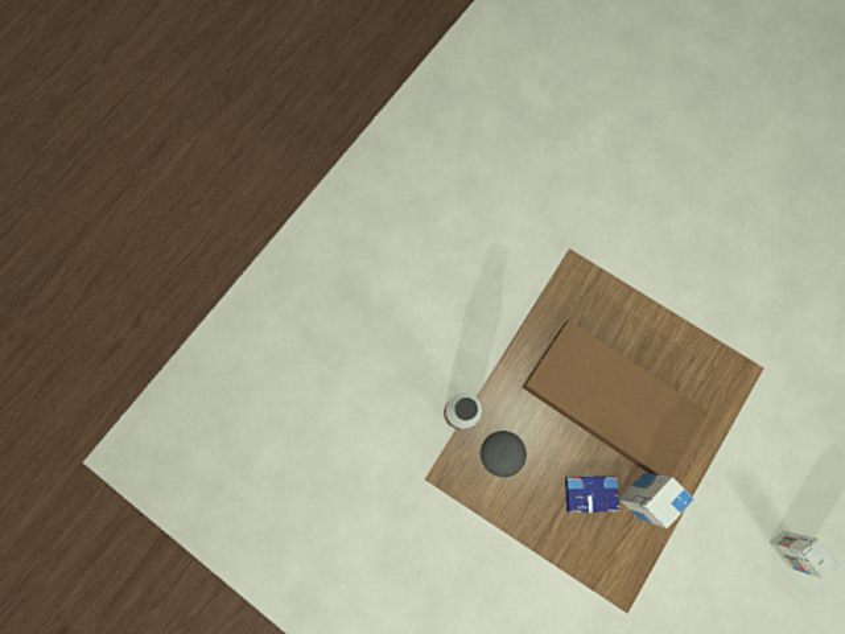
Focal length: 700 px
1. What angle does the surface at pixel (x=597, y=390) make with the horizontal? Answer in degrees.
0
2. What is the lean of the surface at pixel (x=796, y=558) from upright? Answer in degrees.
0
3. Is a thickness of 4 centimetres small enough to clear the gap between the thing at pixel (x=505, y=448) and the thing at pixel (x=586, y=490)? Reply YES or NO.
YES
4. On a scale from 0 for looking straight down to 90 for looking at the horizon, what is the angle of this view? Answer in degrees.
10
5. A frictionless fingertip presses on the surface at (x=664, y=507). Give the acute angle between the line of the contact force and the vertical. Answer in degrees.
0
